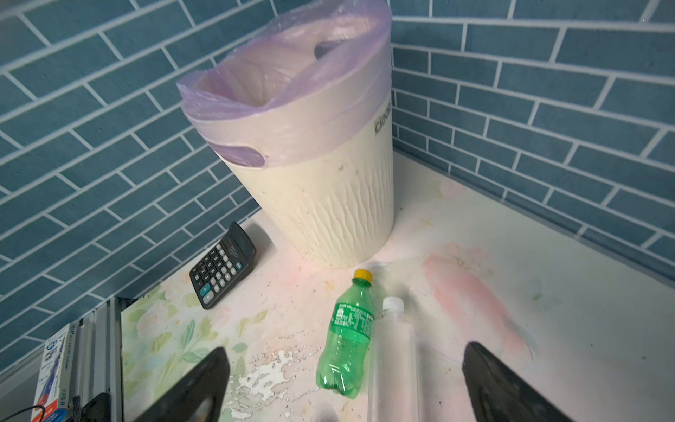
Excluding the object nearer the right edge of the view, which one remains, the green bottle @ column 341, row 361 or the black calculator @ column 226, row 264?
The black calculator.
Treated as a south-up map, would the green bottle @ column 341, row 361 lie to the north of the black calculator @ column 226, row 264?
Yes.
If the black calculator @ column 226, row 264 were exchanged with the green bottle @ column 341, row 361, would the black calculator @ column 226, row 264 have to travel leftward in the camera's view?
No.
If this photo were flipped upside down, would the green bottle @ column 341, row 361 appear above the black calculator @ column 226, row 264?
Yes.
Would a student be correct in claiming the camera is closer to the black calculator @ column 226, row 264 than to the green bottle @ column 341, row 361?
No.
